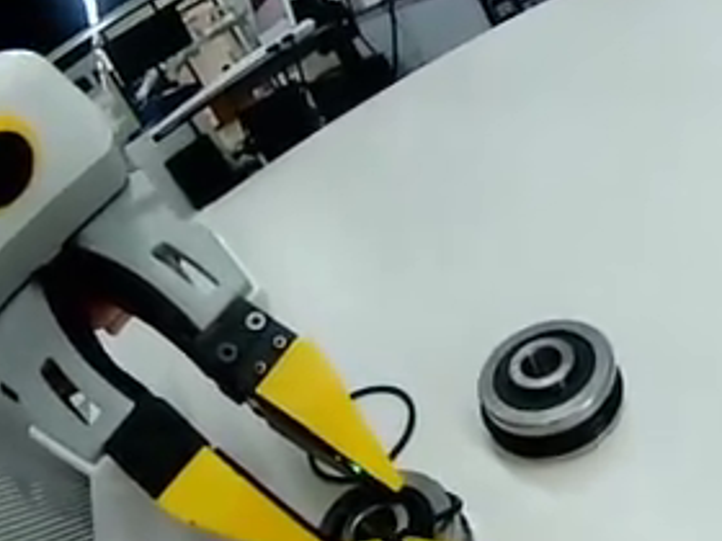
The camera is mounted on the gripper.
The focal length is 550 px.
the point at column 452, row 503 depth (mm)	132
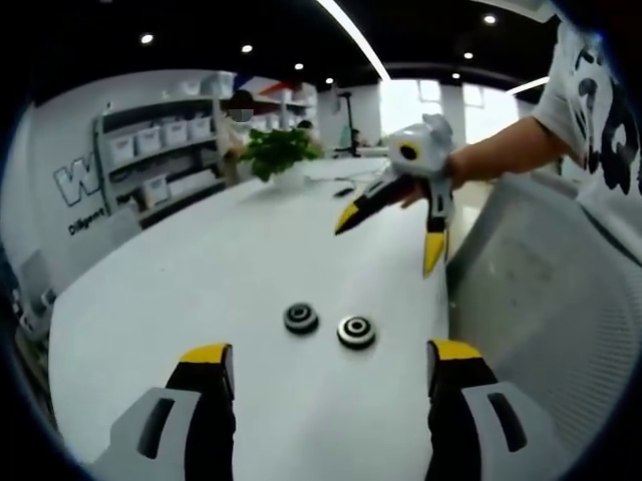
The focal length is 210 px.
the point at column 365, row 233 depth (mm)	465
